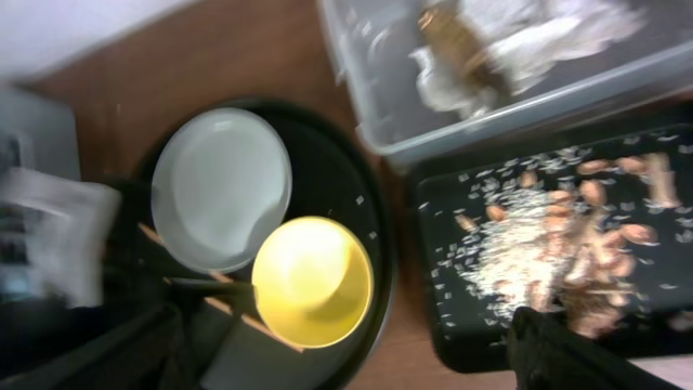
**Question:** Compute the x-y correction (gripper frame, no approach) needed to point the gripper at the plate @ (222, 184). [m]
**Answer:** left by 0.149 metres; down by 0.094 metres

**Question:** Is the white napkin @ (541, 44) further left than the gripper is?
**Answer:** no

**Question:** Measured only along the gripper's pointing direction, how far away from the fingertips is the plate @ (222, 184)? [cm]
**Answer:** 31.9 centimetres

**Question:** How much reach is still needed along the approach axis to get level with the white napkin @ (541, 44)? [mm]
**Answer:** 289 millimetres

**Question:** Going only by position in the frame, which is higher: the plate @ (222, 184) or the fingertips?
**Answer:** the plate @ (222, 184)

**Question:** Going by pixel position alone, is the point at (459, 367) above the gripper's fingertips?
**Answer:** no

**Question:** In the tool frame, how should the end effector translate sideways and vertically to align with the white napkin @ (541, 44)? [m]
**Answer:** right by 0.186 metres; up by 0.063 metres

